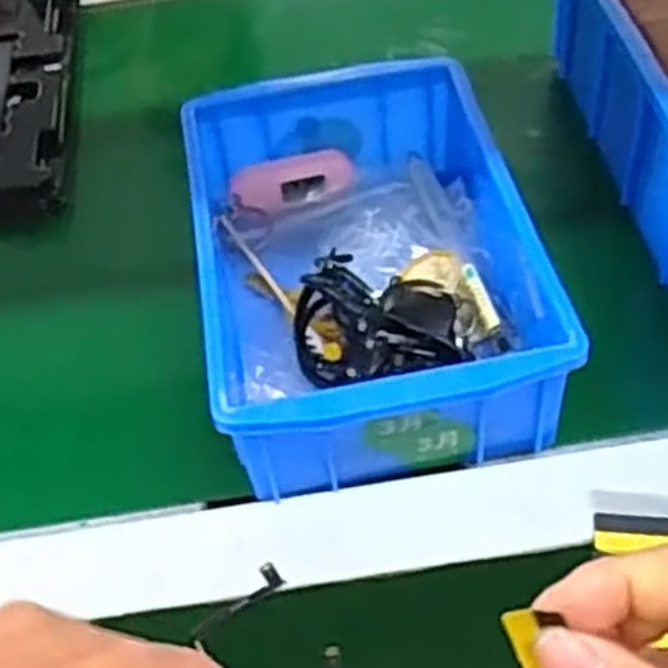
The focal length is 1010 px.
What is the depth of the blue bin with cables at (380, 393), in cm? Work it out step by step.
Edge pixels: (343, 69), (417, 473)
Actual size ≈ 17.7 cm
Apparent size = √((417 - 343)² + (473 - 69)²) = 411 px
Depth = focal length · actual size / apparent size = 1010 · 17.7 / 411 = 43.5 cm
